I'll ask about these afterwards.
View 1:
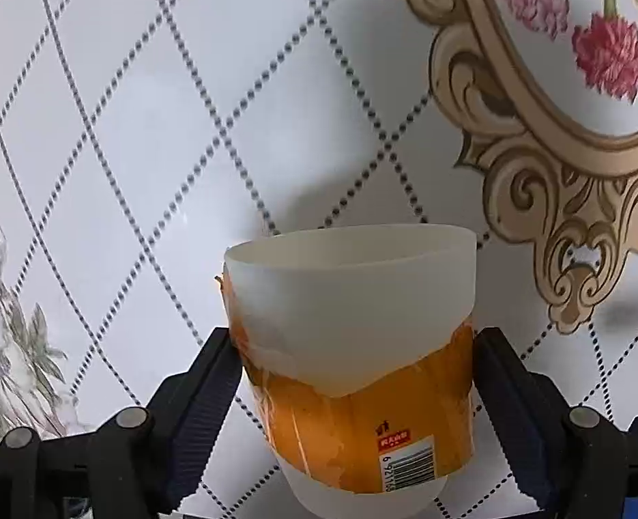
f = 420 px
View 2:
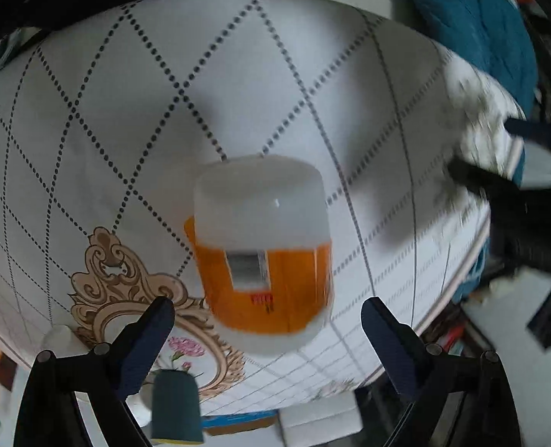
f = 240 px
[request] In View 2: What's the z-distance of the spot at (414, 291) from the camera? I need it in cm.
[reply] 23.1
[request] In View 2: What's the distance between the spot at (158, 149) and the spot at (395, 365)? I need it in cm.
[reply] 14.8
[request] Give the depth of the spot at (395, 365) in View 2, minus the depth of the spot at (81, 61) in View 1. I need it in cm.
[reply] -9.4
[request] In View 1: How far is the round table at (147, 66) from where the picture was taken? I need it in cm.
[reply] 16.3
